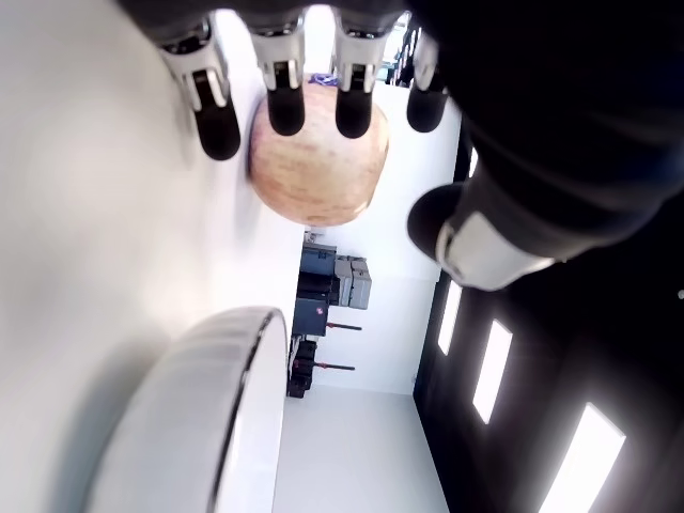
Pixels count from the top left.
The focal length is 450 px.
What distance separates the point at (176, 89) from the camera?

0.116 metres.

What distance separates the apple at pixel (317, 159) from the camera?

0.200 metres.

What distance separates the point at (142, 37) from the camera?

0.085 metres.

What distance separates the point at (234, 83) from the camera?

0.175 metres.

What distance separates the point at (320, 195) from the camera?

0.210 metres.

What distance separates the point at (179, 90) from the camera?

0.118 metres.

